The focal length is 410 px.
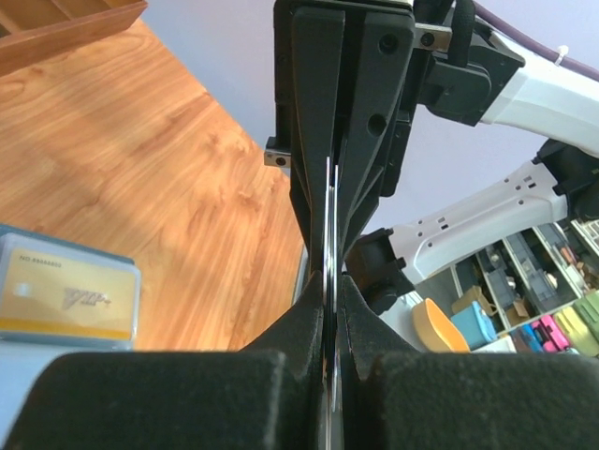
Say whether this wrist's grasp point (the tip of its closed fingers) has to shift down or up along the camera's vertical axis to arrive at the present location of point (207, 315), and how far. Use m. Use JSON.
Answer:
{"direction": "down", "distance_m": 0.070}

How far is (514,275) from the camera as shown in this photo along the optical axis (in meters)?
4.531

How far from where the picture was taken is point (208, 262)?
17.82 inches

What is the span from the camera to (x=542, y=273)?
4.190 meters

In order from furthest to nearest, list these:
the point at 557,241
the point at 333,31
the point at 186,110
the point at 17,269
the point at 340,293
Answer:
the point at 557,241 > the point at 186,110 > the point at 17,269 > the point at 333,31 > the point at 340,293

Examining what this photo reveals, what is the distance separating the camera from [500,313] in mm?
4159

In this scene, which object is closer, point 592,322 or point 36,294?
point 36,294

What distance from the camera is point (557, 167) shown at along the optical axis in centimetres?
41.7

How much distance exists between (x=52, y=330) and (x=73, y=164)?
0.169 metres

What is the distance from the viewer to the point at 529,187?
429mm

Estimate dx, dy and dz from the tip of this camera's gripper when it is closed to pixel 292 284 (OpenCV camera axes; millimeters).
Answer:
(-22, 62, 410)

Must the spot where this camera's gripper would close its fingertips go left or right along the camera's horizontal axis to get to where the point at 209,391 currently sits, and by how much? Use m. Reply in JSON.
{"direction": "left", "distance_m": 0.020}

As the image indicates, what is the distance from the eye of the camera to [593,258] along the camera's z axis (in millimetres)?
3967

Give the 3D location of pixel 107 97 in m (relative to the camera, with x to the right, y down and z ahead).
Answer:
(-0.214, -0.143, 0.473)

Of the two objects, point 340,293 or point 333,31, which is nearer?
point 340,293

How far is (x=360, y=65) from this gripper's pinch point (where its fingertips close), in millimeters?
90

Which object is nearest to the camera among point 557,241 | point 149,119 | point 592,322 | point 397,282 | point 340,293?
point 340,293

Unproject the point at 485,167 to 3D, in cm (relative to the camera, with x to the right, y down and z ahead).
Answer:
(35.6, -11.0, 74.4)

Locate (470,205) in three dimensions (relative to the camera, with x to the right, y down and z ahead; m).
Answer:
(0.205, -0.023, 0.468)

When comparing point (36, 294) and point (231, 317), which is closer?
point (36, 294)

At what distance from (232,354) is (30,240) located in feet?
1.035

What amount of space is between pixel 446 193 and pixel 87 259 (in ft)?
2.172

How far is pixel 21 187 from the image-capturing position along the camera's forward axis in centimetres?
33.3

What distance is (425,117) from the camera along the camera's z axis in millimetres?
715

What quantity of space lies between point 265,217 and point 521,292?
4572 mm

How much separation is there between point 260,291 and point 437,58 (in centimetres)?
33.7

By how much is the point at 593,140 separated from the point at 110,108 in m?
0.495
